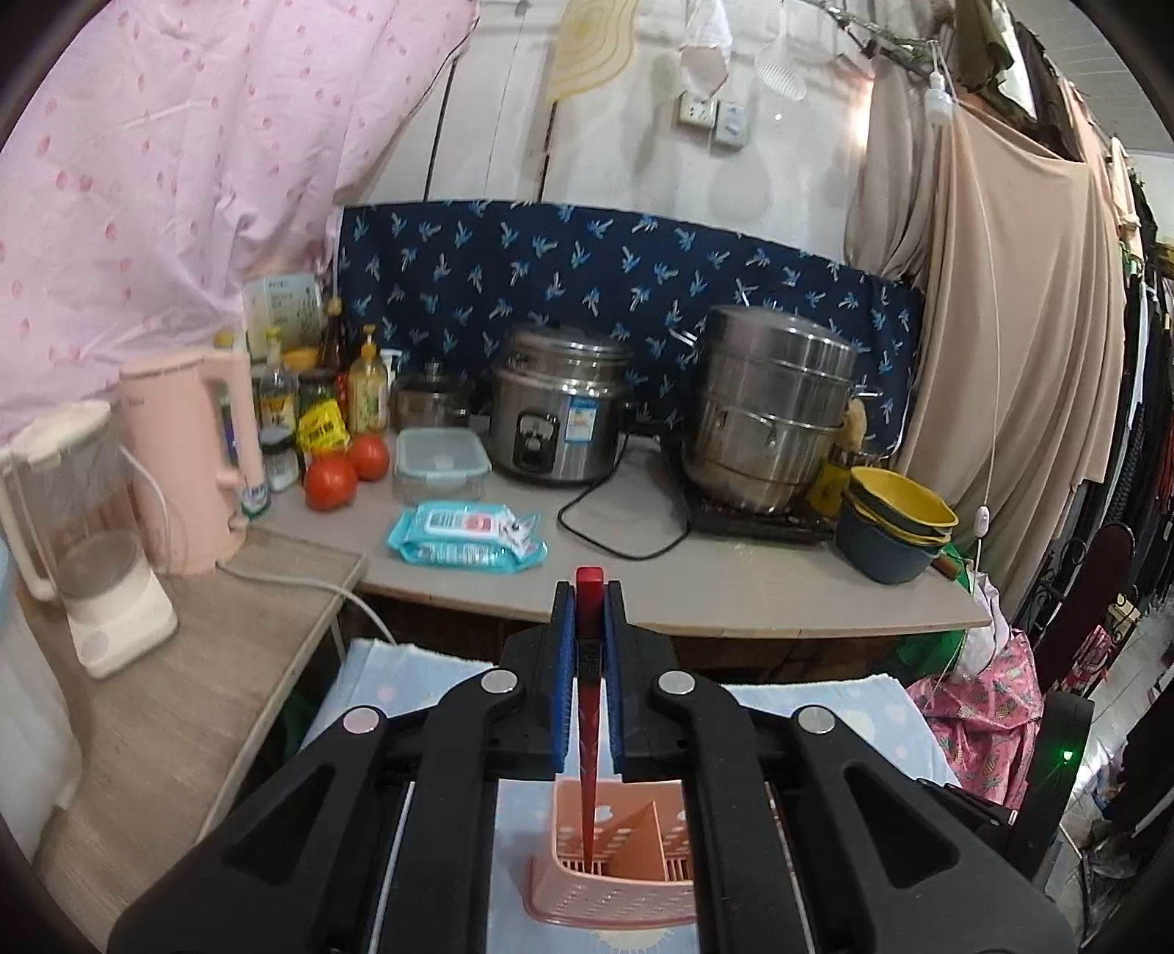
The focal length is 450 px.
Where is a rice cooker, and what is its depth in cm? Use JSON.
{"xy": [558, 411], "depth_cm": 72.4}
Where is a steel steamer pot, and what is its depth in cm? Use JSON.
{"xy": [771, 411], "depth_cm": 64.5}
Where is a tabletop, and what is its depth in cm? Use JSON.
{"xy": [734, 587], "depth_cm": 60.5}
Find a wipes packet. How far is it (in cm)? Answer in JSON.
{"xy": [470, 536], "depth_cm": 54.8}
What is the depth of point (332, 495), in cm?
59.1
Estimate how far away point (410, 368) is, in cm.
99.8
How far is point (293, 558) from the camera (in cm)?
45.1
